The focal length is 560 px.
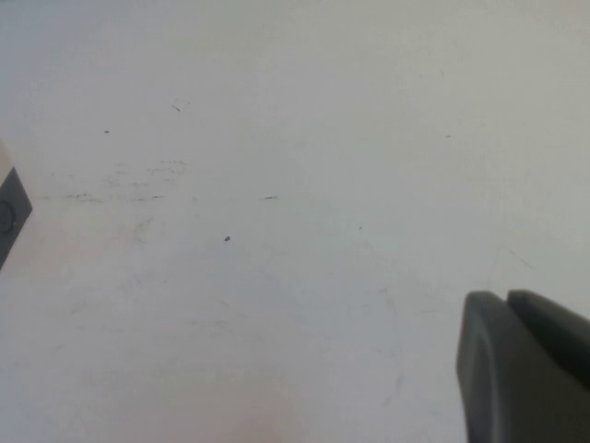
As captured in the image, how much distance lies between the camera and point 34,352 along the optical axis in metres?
0.296

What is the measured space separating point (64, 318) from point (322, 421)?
15.7 centimetres

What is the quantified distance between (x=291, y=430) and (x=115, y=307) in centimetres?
12.8

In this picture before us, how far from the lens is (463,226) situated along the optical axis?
1.120ft

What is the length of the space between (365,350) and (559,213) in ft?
0.520

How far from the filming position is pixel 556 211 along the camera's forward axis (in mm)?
343

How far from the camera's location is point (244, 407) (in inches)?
10.21

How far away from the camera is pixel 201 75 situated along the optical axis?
0.506 meters

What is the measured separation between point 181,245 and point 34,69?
303 millimetres

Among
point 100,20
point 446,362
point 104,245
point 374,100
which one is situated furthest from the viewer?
point 100,20

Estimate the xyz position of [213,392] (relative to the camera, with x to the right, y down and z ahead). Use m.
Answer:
(-0.035, 0.079, 0.267)

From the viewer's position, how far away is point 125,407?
26.5cm

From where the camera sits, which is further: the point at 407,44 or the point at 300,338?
the point at 407,44

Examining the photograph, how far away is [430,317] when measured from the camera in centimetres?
28.8

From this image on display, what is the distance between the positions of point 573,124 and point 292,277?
25.1cm

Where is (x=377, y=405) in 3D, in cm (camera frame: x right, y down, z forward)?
(4.0, 8.0, 25.2)

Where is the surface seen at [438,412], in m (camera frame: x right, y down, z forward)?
(0.066, 0.081, 0.245)

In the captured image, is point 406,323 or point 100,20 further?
point 100,20

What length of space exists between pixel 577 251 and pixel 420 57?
25.3 cm

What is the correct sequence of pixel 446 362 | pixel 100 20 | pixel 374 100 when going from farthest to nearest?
pixel 100 20, pixel 374 100, pixel 446 362

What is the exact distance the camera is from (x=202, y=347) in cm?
28.9

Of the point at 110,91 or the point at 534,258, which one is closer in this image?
the point at 534,258

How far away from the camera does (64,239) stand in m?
0.364
